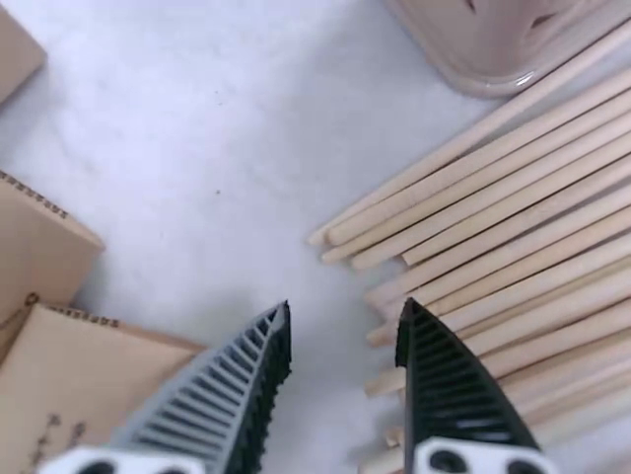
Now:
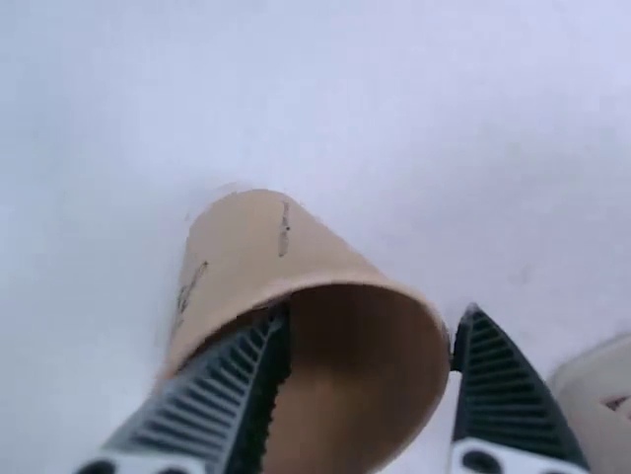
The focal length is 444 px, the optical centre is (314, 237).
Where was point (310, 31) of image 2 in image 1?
out of view
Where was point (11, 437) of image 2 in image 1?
out of view
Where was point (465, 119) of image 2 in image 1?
out of view
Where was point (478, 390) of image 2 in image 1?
on the gripper
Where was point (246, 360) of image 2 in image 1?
on the gripper
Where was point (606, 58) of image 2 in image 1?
out of view
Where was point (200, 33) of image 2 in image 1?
out of view
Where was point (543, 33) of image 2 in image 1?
out of view
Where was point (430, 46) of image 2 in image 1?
out of view
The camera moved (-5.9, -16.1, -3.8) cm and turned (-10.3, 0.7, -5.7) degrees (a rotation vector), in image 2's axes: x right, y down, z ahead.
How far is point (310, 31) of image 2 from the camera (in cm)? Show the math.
Match in image 1: out of view, so can't triangulate
Estimated depth ~ 19.8 cm
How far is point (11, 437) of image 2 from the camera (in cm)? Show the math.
Match in image 1: out of view, so can't triangulate
Estimated depth ~ 20.7 cm
